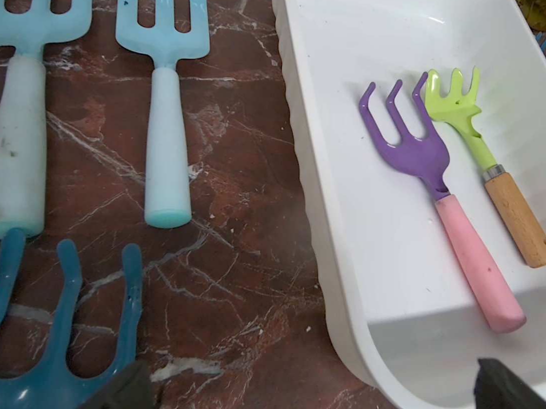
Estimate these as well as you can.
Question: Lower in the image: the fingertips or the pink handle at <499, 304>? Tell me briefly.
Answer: The fingertips are lower in the image.

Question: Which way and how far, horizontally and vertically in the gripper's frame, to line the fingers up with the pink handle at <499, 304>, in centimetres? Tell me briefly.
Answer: You'd move 13.6 cm to the right and 9.3 cm down.

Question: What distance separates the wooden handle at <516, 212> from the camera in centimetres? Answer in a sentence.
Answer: Relative to the camera, the wooden handle at <516, 212> sits at a depth of 29.3 cm.

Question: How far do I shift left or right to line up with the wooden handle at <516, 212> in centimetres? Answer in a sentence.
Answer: The side-to-side move that centers the gripper on the wooden handle at <516, 212> is 17.7 cm to the right.

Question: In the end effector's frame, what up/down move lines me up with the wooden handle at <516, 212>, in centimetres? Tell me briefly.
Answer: Shift 6.3 cm down.

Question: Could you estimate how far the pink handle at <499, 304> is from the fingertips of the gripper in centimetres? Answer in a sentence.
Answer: The pink handle at <499, 304> lies roughly 20.3 cm from the fingertips.

